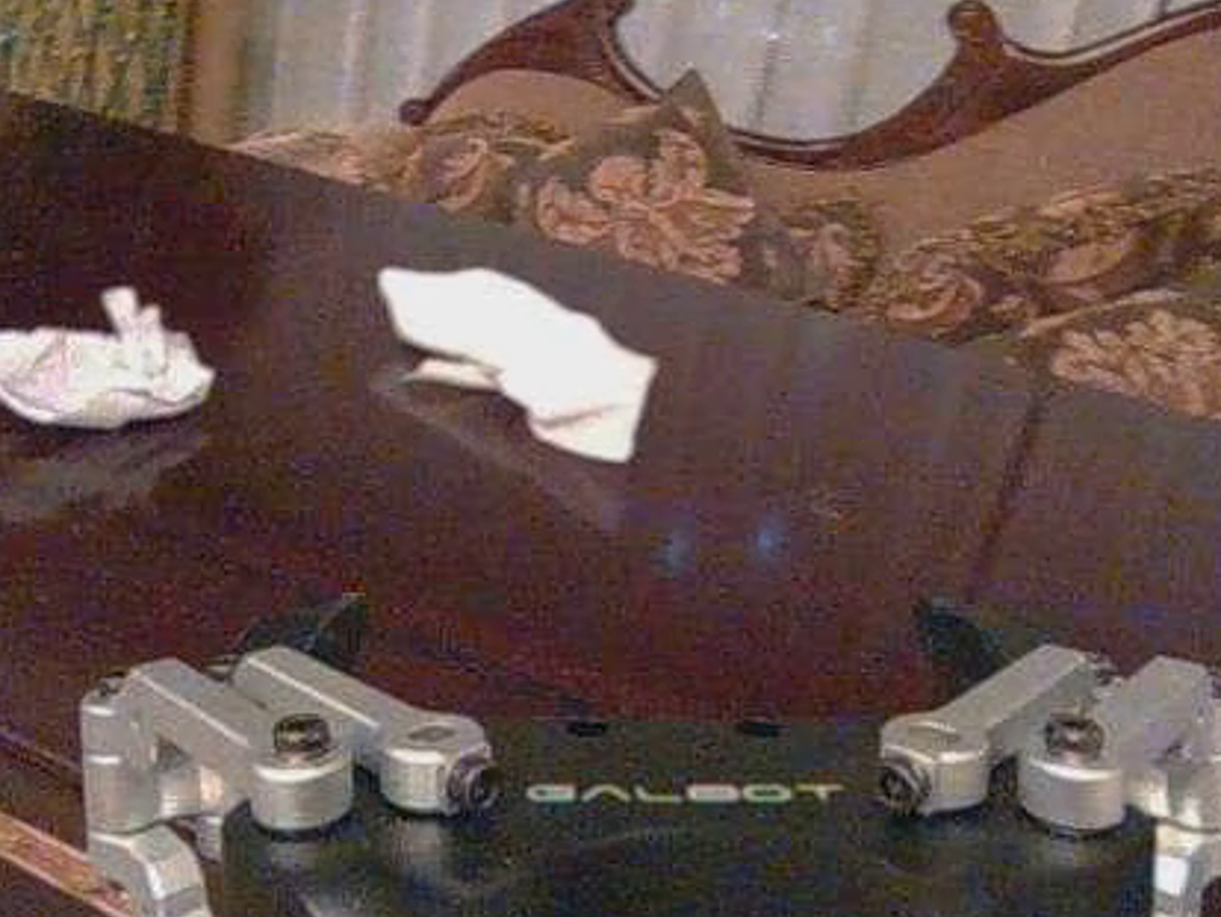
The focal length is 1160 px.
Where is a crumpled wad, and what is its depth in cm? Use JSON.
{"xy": [89, 372], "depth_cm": 35.0}
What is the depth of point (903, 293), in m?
1.556
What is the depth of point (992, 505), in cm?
41.4
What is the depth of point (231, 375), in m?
0.411
